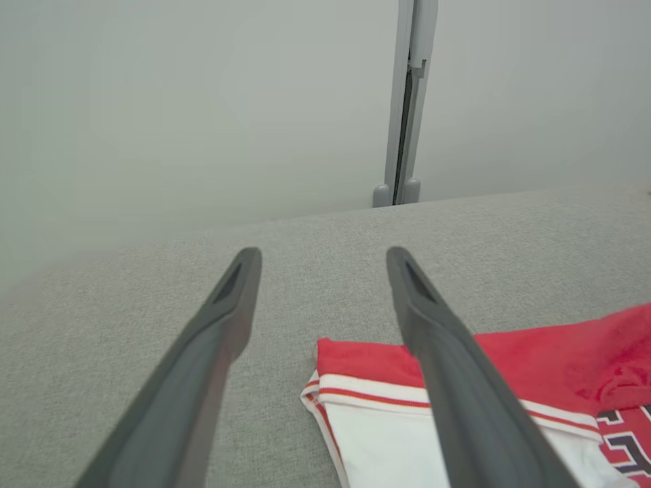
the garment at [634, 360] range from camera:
23cm
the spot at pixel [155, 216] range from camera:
73cm
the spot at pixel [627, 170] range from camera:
91cm
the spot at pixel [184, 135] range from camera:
64cm
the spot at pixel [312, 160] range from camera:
72cm
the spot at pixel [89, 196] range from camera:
67cm
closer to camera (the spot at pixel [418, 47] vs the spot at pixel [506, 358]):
The spot at pixel [506, 358]
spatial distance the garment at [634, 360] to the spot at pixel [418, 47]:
63cm
